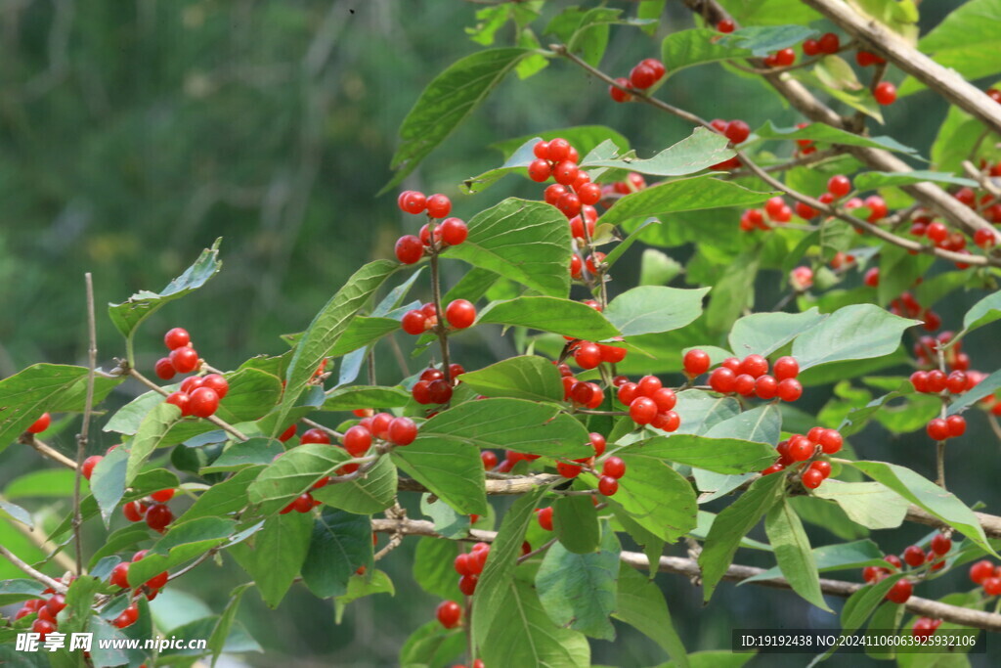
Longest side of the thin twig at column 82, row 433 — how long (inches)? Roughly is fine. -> 3 inches
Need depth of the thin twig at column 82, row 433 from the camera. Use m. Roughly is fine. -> 0.36 metres
